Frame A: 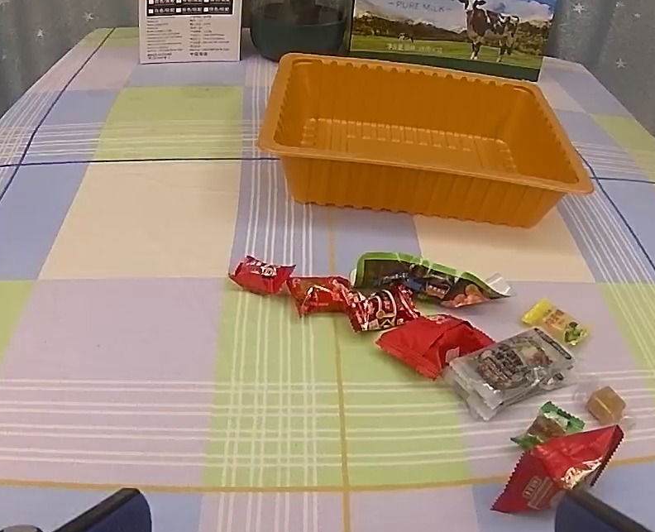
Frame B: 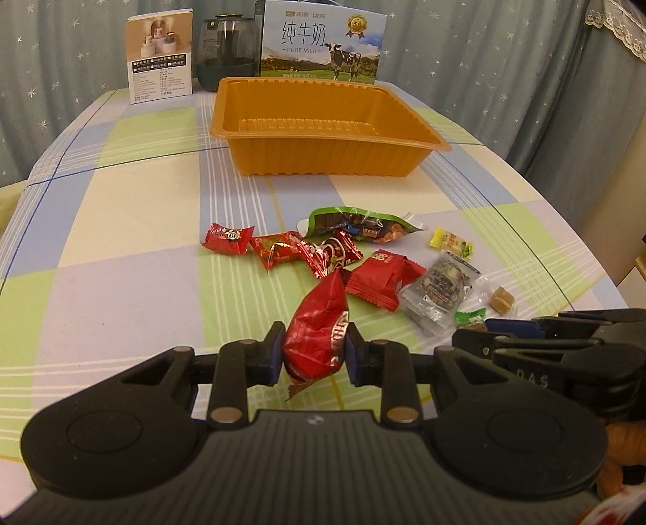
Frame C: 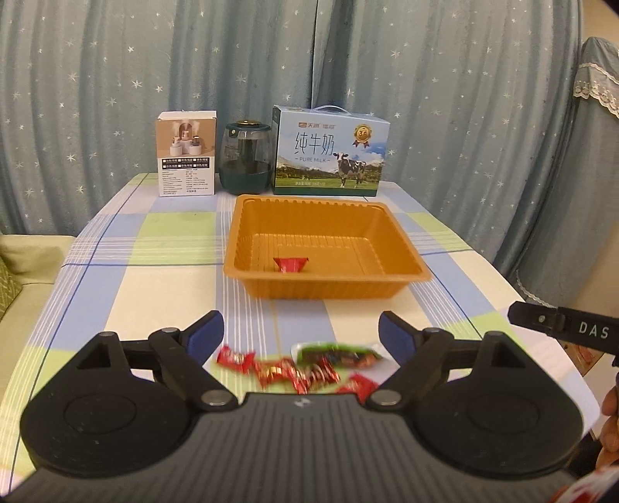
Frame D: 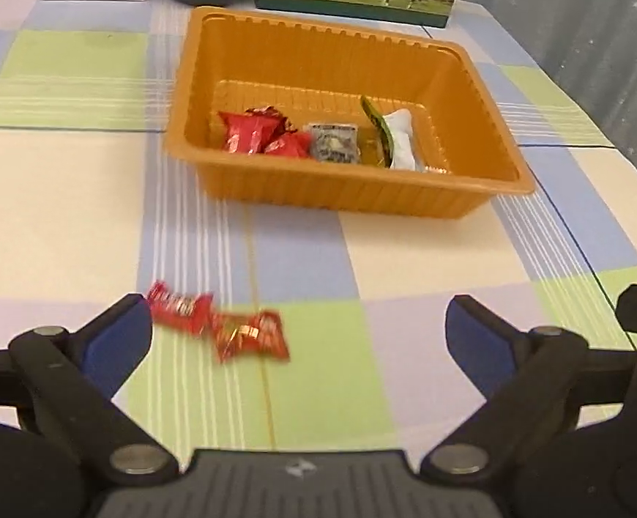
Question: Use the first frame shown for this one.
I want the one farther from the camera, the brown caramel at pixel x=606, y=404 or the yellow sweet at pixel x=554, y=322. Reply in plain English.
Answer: When the brown caramel at pixel x=606, y=404 and the yellow sweet at pixel x=554, y=322 are compared by camera distance, the farther is the yellow sweet.

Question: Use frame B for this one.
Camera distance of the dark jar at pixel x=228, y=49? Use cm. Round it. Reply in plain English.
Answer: The dark jar at pixel x=228, y=49 sits 47 cm from the camera.

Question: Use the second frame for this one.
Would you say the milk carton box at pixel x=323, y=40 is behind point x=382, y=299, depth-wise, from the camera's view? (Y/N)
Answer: Y.

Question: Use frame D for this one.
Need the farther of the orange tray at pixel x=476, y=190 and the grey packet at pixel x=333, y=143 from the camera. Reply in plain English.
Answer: Out of the orange tray at pixel x=476, y=190 and the grey packet at pixel x=333, y=143, the one further from the camera is the grey packet.

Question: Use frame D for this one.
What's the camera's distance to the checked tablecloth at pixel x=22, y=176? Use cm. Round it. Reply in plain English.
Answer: The distance from the camera to the checked tablecloth at pixel x=22, y=176 is 37 cm.

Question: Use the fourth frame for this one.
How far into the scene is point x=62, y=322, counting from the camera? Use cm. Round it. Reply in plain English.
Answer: The depth at point x=62, y=322 is 31 cm.

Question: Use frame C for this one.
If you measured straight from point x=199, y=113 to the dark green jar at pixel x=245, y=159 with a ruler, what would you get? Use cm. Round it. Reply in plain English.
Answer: Measured in 3D, the distance from point x=199, y=113 to the dark green jar at pixel x=245, y=159 is 16 cm.

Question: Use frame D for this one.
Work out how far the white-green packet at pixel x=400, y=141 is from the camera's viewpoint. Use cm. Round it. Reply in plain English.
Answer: The white-green packet at pixel x=400, y=141 appears at a camera distance of 44 cm.

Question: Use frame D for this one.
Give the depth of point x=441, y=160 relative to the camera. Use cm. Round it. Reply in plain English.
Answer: The estimated depth of point x=441, y=160 from the camera is 49 cm.

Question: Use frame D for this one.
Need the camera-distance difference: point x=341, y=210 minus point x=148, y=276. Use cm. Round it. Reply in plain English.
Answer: The front-to-back separation from point x=148, y=276 back to point x=341, y=210 is 8 cm.

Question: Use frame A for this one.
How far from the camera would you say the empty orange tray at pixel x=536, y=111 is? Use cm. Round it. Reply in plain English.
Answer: The empty orange tray at pixel x=536, y=111 sits 59 cm from the camera.

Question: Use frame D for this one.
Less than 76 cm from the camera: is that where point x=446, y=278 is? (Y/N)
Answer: Y.

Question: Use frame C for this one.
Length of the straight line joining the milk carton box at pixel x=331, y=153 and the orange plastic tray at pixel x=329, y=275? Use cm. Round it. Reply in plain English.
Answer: The orange plastic tray at pixel x=329, y=275 lies at a distance from the milk carton box at pixel x=331, y=153 of about 40 cm.

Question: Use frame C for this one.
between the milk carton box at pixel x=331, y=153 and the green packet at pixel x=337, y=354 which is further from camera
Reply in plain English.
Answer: Comparing the green packet at pixel x=337, y=354 and the milk carton box at pixel x=331, y=153, the more distant object is the milk carton box.

